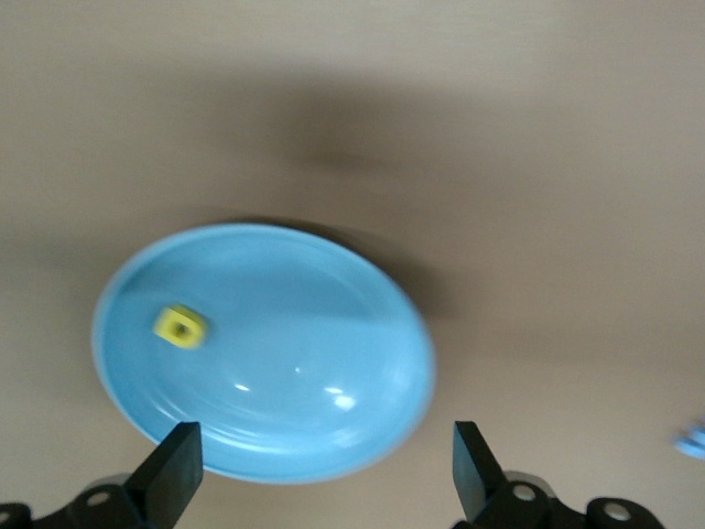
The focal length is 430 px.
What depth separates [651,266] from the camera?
0.825 ft

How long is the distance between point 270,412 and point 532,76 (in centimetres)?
25.7

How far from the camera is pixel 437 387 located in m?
0.29

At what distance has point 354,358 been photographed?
274 millimetres

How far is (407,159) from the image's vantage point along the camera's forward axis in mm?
221

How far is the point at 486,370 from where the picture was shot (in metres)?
0.29

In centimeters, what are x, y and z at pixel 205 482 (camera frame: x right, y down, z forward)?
(-12.1, 17.1, 34.1)

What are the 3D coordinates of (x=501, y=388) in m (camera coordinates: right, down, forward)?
(0.101, 0.083, 0.296)

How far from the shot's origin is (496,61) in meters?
0.20

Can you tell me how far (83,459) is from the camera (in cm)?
32.8

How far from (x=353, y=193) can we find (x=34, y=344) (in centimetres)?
23.1

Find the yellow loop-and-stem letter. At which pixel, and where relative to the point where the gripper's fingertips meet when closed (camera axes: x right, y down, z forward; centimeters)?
[177, 327], offset (-9.9, -2.6, 9.6)

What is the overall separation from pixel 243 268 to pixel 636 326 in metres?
0.25

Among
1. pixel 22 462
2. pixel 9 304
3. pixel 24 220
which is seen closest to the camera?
pixel 24 220

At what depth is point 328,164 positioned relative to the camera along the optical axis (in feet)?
0.73

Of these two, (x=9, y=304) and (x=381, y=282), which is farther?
(x=9, y=304)

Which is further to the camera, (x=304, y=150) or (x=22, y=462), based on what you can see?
(x=22, y=462)

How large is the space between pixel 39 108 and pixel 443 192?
0.21 meters
